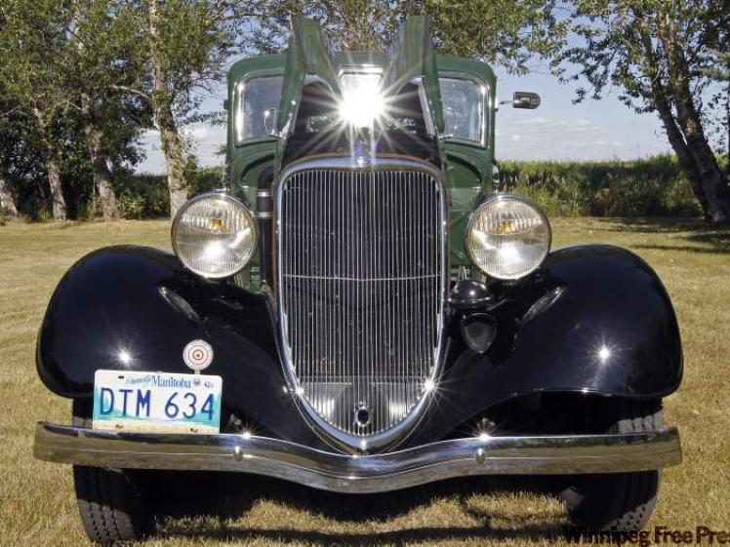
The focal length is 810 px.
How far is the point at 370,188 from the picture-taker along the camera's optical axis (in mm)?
2920

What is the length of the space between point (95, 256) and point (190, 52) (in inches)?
653

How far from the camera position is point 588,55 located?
20.1 meters

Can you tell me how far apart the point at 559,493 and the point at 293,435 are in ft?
4.49

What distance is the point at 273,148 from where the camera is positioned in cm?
477

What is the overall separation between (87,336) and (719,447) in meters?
3.05

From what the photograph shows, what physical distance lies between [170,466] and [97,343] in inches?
22.9

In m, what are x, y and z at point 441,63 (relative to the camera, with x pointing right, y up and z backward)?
(0.51, 1.40, -5.43)

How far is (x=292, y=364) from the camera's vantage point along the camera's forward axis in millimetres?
2912

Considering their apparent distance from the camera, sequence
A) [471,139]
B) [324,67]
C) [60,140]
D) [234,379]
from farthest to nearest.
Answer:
[60,140], [471,139], [324,67], [234,379]

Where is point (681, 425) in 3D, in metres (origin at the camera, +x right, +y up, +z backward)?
(1.73, -0.83, -4.45)

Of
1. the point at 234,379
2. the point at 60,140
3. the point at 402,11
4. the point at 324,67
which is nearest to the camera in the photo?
the point at 234,379

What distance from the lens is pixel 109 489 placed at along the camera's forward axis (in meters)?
2.93

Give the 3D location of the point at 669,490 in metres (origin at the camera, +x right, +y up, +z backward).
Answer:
(1.31, -0.93, -3.49)

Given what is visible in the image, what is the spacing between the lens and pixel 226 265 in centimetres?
311

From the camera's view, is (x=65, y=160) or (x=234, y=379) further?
(x=65, y=160)

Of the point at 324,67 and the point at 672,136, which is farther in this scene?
the point at 672,136

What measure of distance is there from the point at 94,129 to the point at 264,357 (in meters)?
23.0

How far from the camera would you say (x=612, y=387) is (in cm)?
270

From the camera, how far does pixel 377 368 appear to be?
289cm

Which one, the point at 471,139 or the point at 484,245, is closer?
the point at 484,245

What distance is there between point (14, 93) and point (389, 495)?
20635 millimetres

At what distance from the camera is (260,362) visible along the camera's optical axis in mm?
2880
